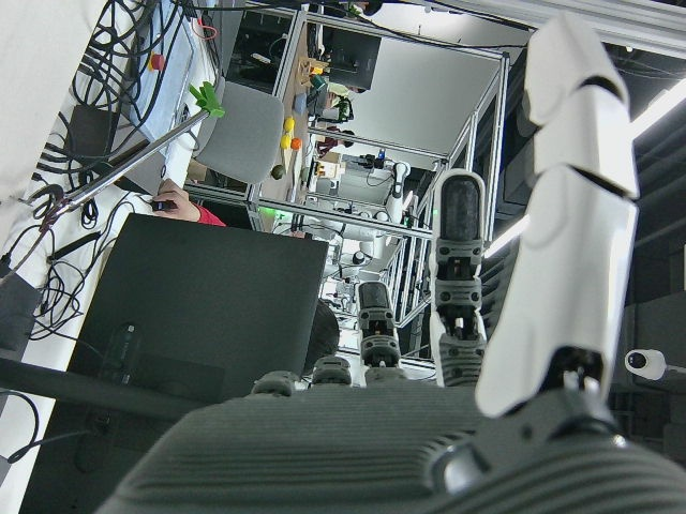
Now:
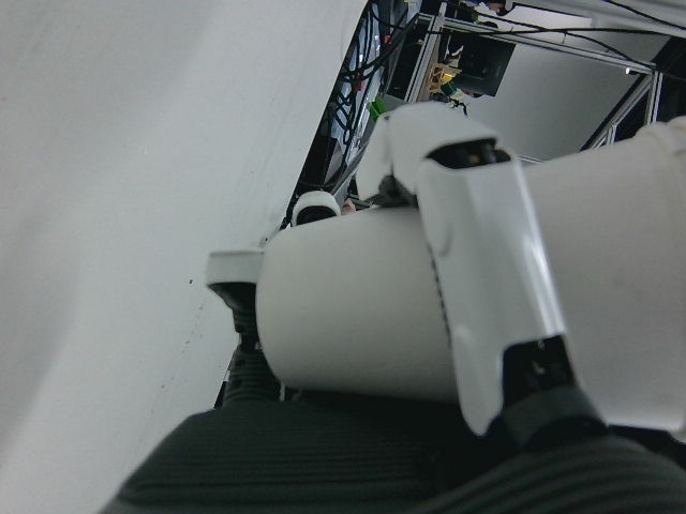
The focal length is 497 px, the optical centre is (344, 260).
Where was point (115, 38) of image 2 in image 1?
out of view
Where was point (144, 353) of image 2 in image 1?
out of view
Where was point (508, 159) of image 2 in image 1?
on the gripper
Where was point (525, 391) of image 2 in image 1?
on the gripper
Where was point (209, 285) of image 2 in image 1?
out of view
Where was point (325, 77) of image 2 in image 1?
[61, 42]
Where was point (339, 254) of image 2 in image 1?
out of view
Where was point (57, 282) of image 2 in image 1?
out of view
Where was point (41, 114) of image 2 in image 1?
out of view
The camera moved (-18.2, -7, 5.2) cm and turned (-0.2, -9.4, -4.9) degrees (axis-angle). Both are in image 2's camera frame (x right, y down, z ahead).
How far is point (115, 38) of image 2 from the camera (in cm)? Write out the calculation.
Match in image 1: out of view, so can't triangulate
Depth by eye ≈ 22.1 cm
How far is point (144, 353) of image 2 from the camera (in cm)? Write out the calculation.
Match in image 1: out of view, so can't triangulate
Depth by eye ≈ 32.8 cm
